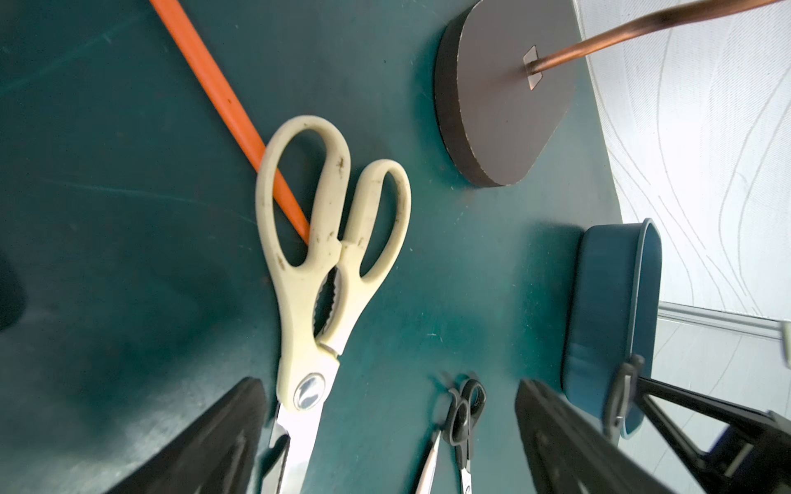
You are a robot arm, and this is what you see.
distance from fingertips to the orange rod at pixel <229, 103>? 0.114m away.
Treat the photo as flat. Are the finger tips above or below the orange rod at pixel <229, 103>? The finger tips appear below the orange rod at pixel <229, 103> in the photo.
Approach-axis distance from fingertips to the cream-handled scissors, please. It's 0.024m.
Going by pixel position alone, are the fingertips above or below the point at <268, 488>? The fingertips appear above the point at <268, 488> in the photo.
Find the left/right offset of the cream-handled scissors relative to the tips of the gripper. 0.036m left.
